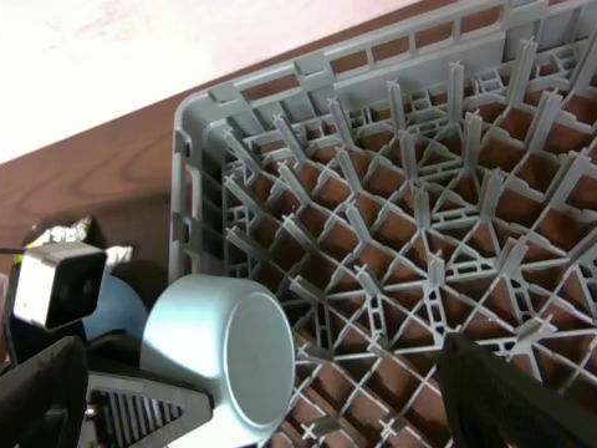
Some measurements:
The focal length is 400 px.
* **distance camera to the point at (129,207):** 520mm
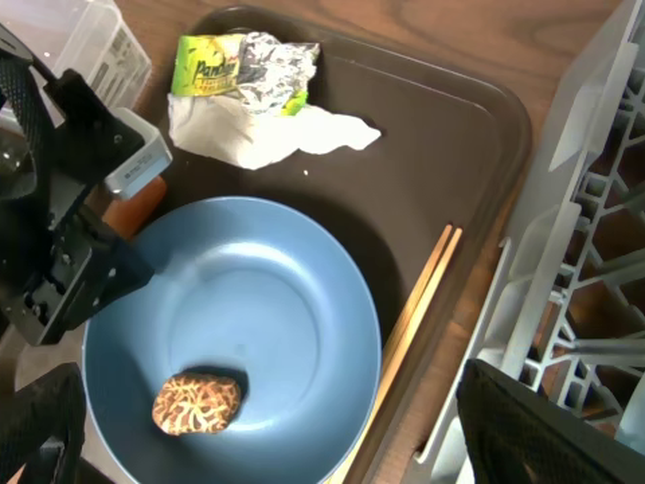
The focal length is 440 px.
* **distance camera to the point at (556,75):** 351mm
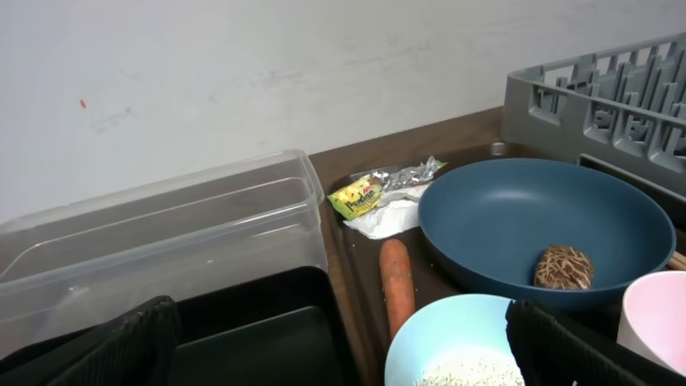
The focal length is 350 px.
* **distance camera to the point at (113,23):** 475mm
